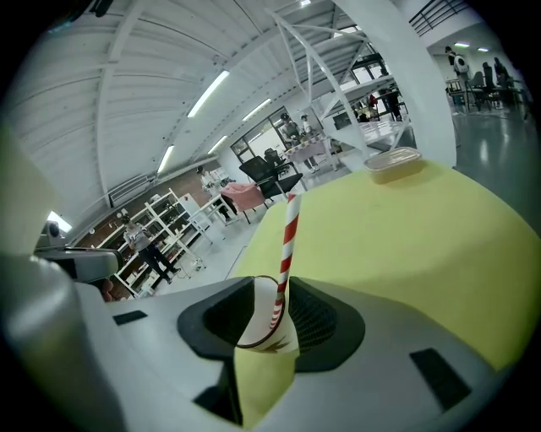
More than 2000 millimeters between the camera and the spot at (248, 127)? Yes
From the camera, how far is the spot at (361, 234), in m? About 0.22 meters
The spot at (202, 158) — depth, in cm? About 485 centimeters
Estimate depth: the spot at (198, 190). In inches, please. About 203 inches
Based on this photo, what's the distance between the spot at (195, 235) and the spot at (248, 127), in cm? About 453 centimeters
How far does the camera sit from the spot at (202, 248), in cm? About 303 centimeters
